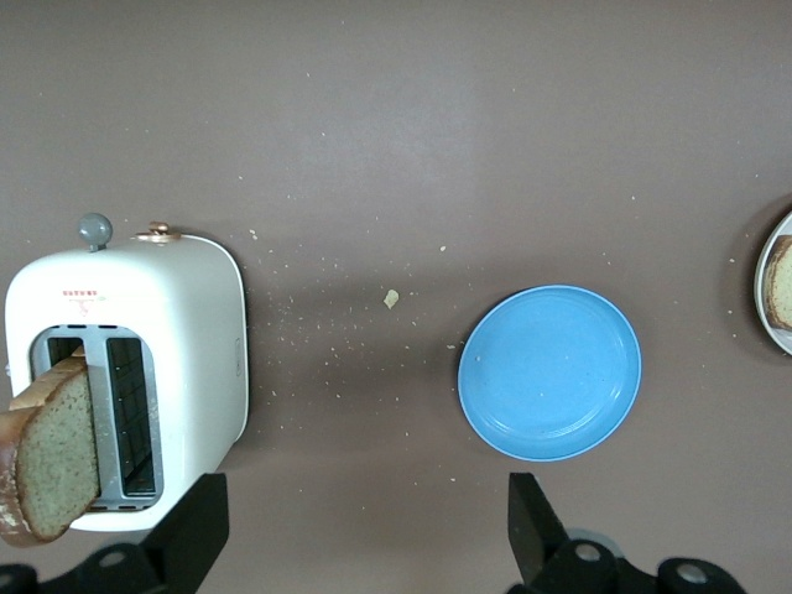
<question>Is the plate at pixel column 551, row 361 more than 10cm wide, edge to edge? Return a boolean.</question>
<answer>true</answer>
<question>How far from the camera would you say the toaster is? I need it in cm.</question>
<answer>approx. 34.1cm</answer>
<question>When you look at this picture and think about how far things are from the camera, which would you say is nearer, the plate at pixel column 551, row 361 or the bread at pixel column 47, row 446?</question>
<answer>the bread</answer>
